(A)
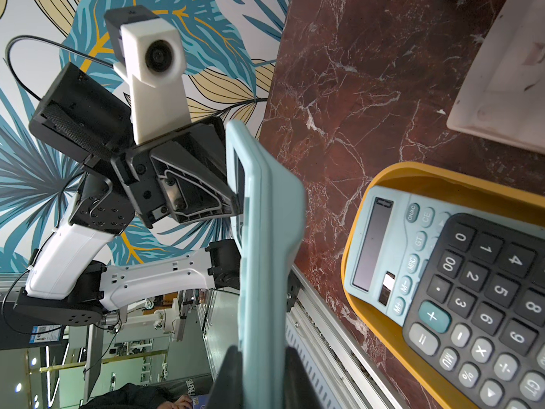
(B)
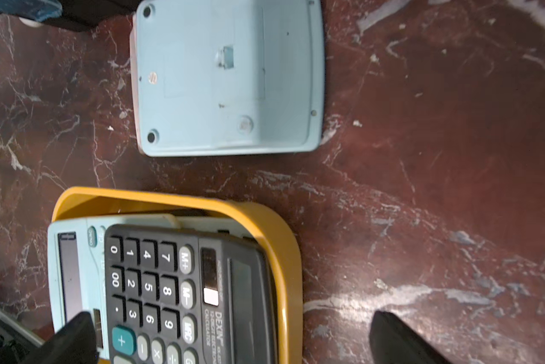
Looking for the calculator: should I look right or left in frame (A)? Right
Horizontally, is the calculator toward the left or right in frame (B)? Left
